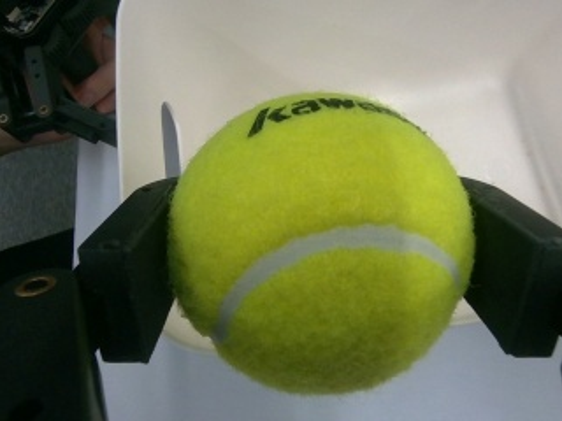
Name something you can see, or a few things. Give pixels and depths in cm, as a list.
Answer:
- yellow tennis ball (322,241): 6.6 cm
- white plastic bin (353,44): 27.0 cm

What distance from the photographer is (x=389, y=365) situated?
0.072 meters

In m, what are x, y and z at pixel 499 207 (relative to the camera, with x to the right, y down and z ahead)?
(0.047, -0.001, 0.082)

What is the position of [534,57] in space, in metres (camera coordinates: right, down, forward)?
(0.183, -0.111, 0.271)

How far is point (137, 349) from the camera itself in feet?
0.248

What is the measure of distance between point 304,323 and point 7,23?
0.839ft

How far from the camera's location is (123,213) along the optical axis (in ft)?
0.274

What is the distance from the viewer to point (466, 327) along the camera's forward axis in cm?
24.8

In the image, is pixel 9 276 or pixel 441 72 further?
pixel 9 276

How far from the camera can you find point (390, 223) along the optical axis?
67 millimetres

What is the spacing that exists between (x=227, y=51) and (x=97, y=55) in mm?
104

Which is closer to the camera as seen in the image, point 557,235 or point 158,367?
point 557,235

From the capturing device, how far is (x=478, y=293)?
88mm

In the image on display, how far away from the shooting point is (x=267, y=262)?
2.65 inches

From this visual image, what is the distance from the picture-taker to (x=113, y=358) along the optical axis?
0.077 metres

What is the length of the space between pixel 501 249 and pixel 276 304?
0.049 meters

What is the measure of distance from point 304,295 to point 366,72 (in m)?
0.254

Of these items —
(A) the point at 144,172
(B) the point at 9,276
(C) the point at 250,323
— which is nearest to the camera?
(C) the point at 250,323
